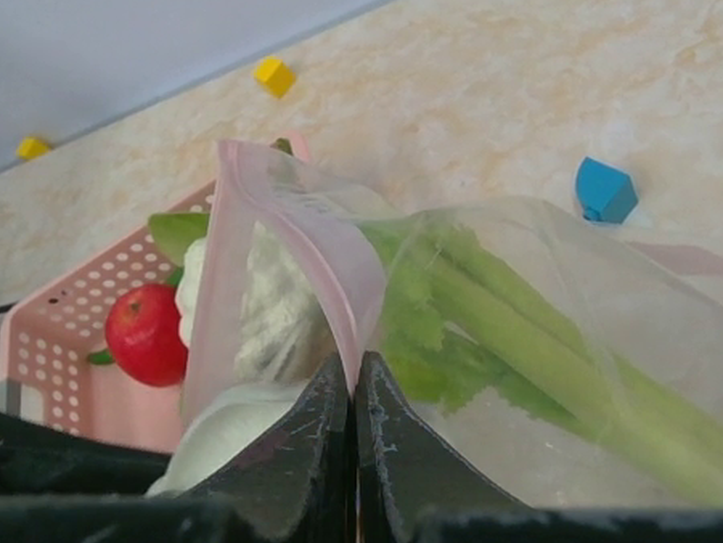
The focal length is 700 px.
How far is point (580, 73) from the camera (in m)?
0.501
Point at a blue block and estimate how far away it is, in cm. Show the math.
Position in the image: (606, 196)
Edge pixels: (576, 184), (634, 207)
Span in pixels = sqrt((634 - 576)**2 + (207 - 184)**2) = 62 px
Actual span ~ 4.0 cm
Depth = focal length * actual span / span in pixels = 700 * 4.0 / 62 = 45.2 cm
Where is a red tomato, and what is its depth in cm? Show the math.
Position in the image: (148, 349)
Edge pixels: (135, 289), (155, 386)
Span in pixels = sqrt((155 - 135)**2 + (386 - 289)**2) = 99 px
Actual span ~ 7.3 cm
Depth = focal length * actual span / span in pixels = 700 * 7.3 / 99 = 51.6 cm
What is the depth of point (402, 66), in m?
0.595
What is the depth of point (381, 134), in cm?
57.0
